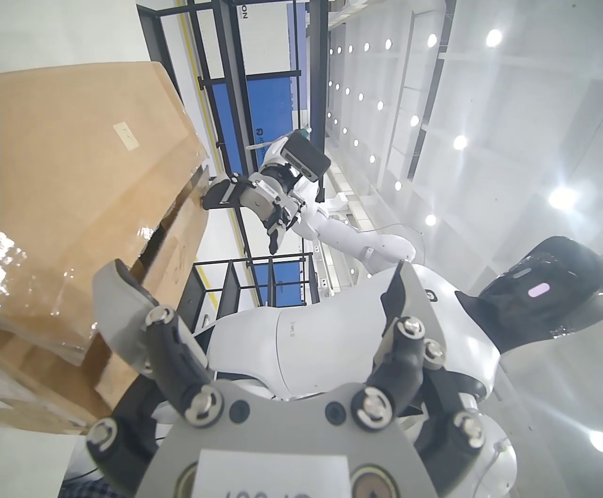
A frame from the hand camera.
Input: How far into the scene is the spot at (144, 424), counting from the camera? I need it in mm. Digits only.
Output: 71
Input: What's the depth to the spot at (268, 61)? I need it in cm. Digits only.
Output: 227.3
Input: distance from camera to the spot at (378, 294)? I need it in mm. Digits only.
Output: 506
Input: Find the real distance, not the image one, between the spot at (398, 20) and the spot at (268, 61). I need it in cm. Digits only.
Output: 355.4
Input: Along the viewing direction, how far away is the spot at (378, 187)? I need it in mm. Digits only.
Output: 5339
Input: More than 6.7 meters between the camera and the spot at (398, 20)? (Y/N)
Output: N
